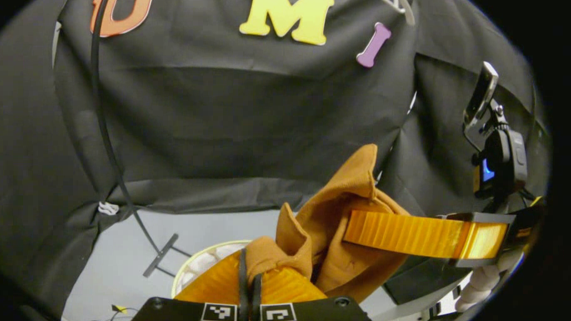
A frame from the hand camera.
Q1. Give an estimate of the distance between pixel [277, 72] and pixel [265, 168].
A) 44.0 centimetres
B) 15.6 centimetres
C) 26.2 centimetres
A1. A

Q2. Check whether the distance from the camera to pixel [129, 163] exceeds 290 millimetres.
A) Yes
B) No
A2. A

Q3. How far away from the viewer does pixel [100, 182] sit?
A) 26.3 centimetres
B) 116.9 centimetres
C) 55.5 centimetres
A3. C

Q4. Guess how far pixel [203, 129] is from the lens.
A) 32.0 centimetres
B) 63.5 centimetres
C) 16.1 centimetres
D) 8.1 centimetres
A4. B

